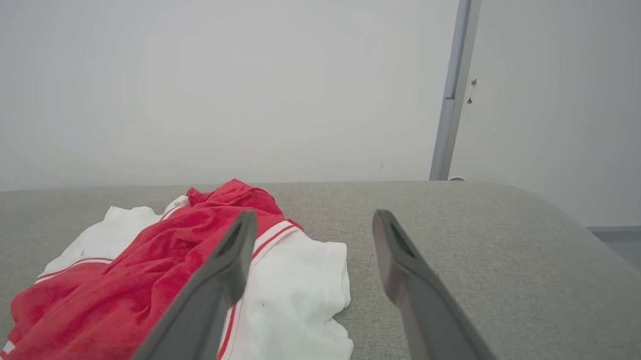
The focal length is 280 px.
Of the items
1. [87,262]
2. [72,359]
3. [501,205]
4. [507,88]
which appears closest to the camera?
[72,359]

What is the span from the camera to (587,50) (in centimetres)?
52.4

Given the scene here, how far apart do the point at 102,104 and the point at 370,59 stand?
509mm

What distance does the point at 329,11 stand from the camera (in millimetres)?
460

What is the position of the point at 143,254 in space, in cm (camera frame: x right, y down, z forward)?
(-15.3, 6.5, 23.8)

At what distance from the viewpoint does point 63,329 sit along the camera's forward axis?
162 mm

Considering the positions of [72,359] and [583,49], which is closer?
[72,359]

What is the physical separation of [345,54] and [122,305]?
470 mm

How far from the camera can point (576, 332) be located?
22.4 cm

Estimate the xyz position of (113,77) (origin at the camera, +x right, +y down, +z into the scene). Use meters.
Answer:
(-0.379, -0.187, 0.487)

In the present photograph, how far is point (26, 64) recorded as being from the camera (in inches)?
18.26

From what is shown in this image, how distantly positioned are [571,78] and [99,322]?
2.581 feet

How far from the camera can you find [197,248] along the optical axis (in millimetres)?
234

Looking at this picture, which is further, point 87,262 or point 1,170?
point 1,170

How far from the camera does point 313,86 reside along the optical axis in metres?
0.516

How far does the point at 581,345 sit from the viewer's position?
0.214 meters

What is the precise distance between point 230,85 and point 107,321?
42.8 cm
